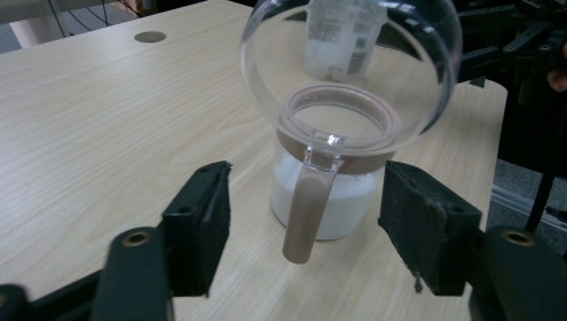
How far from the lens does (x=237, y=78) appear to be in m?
0.396

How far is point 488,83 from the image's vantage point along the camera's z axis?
455 mm

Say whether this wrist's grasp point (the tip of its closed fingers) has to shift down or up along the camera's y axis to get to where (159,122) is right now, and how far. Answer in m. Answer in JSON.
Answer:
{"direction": "up", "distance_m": 0.049}

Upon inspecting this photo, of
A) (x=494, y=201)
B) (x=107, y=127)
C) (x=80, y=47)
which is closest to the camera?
(x=107, y=127)

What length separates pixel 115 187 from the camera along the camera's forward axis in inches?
9.59

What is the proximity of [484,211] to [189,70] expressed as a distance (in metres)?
0.383

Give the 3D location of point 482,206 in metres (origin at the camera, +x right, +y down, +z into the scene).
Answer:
(0.182, 0.042, 0.265)

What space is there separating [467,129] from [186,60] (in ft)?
1.270

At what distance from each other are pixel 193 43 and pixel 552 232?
148.5 cm

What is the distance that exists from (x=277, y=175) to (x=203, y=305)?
9.7 centimetres

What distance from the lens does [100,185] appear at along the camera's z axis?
0.800ft

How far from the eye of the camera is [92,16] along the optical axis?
147.6 cm

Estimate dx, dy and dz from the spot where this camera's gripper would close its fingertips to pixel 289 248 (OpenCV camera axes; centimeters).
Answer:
(-0.6, 4.6, 6.4)

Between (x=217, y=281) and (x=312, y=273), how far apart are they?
0.066 meters

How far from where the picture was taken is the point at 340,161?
160mm

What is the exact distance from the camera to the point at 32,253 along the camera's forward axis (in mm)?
198

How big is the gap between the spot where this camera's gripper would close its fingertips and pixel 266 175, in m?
0.159

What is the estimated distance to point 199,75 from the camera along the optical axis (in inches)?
15.46

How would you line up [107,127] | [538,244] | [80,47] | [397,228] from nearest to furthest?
1. [538,244]
2. [397,228]
3. [107,127]
4. [80,47]

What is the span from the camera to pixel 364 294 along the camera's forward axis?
19.8 centimetres

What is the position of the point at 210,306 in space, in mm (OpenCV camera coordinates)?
(-47, 93, 184)

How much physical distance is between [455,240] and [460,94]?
0.427 meters

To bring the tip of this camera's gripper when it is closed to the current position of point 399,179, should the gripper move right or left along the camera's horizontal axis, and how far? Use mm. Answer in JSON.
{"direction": "right", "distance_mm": 27}

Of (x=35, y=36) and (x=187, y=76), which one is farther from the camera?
(x=35, y=36)

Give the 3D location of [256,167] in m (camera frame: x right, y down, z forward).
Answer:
(-0.026, 0.007, 0.276)

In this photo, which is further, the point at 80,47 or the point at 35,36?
the point at 35,36
